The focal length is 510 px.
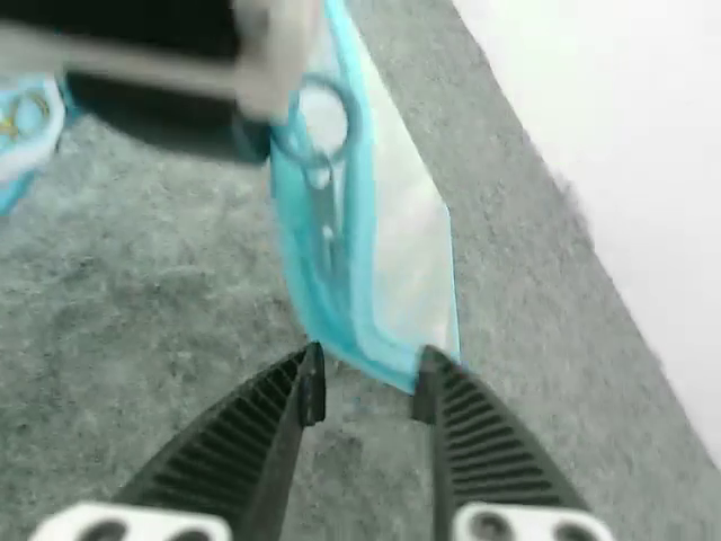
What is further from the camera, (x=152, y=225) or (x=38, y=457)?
(x=152, y=225)

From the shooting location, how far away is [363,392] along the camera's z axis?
0.271 meters

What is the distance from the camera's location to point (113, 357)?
8.85 inches

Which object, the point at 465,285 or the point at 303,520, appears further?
the point at 465,285

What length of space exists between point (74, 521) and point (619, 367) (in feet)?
1.225

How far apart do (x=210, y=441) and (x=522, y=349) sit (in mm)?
271

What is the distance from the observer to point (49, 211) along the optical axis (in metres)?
0.234

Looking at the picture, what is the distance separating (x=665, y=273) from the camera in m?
0.376

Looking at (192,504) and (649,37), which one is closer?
(192,504)

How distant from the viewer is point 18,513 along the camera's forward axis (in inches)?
7.53

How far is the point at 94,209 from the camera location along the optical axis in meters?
0.243

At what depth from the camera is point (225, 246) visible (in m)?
0.266

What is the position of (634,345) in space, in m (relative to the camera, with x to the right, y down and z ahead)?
(0.200, 0.056, 0.386)

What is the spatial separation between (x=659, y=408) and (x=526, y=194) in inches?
7.27

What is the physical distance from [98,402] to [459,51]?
0.357 m

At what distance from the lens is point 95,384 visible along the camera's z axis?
21.8 cm

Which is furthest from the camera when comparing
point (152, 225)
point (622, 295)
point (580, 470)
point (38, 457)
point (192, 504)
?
point (622, 295)

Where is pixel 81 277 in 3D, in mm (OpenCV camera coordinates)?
(-130, 3, 230)

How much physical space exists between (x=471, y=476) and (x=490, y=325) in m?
0.251

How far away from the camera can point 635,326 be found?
0.394 m

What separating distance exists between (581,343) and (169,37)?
0.347 m

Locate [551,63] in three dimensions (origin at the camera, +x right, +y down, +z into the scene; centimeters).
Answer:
(13.7, -15.7, 38.7)

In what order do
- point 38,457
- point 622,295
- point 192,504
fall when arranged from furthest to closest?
point 622,295, point 38,457, point 192,504
